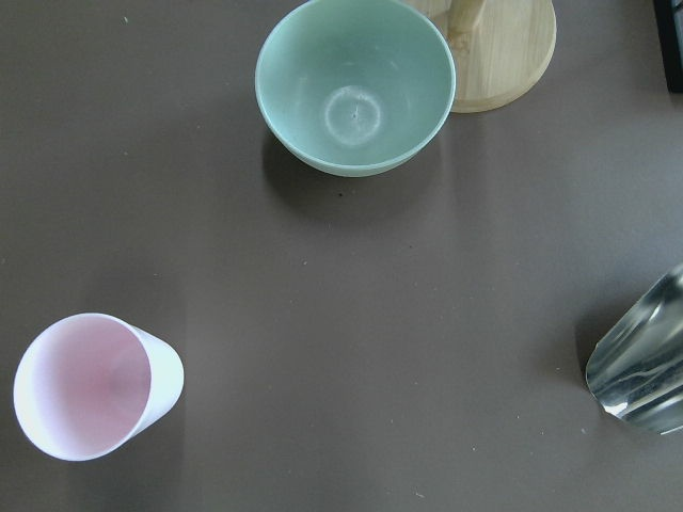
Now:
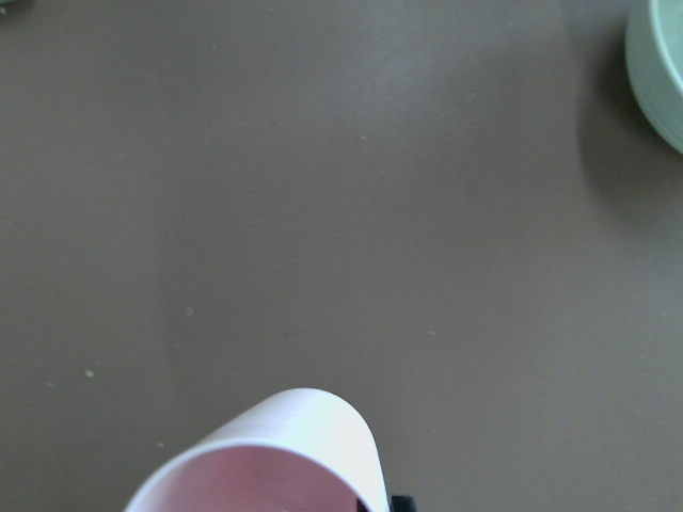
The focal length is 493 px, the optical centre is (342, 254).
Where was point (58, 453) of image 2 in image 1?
out of view
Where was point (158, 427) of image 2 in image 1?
out of view
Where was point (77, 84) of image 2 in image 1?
out of view
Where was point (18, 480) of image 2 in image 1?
out of view
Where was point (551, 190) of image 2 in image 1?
[216, 182]
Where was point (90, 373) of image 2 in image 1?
out of view
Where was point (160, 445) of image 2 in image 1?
out of view
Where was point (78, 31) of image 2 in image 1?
out of view
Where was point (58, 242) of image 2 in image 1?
out of view
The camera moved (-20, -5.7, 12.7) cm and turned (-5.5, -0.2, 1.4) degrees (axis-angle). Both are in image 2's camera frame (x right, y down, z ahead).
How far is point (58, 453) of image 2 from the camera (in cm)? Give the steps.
Match in image 1: out of view, so can't triangulate
Depth by eye ≈ 23.3 cm
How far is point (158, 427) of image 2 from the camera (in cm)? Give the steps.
Match in image 1: out of view, so can't triangulate
Depth by eye ≈ 23.4 cm
